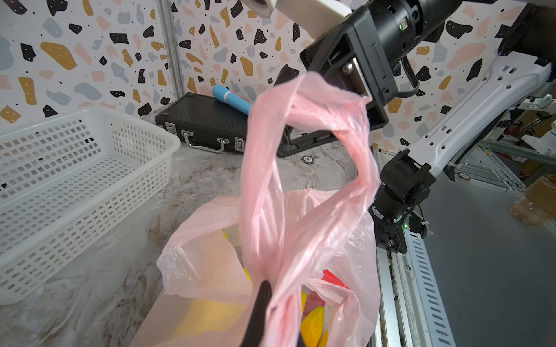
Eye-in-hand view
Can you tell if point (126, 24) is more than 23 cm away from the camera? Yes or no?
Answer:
yes
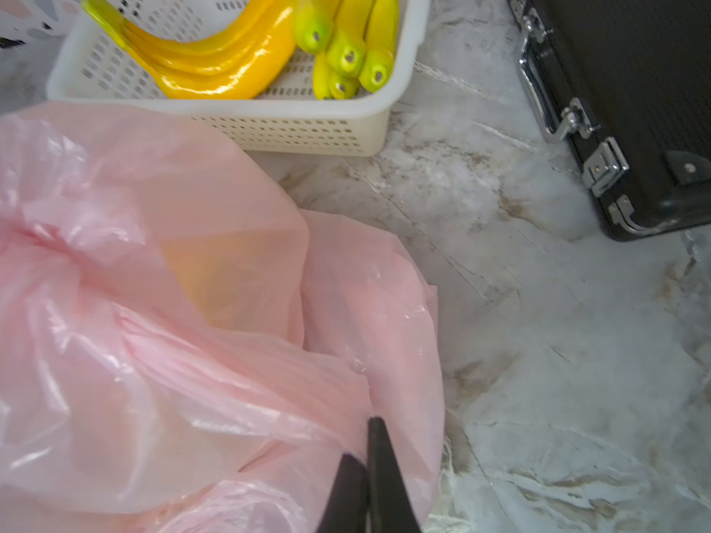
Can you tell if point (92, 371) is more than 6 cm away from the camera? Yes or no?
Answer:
yes
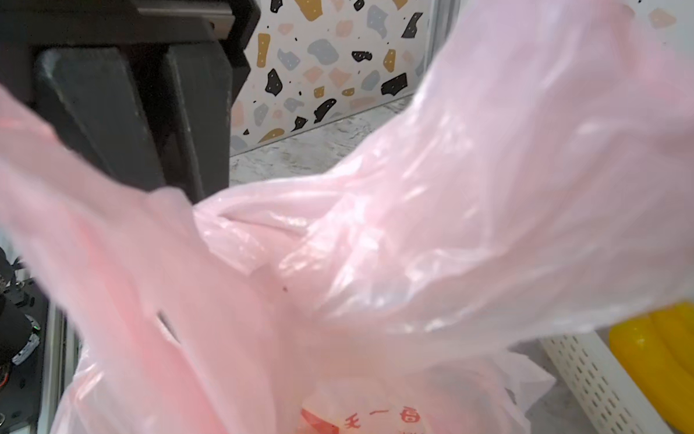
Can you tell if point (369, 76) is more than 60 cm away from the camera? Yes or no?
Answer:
yes
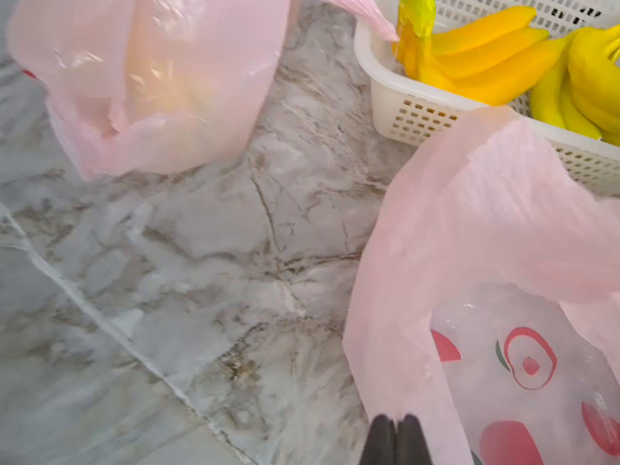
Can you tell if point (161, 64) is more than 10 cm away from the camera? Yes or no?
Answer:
yes
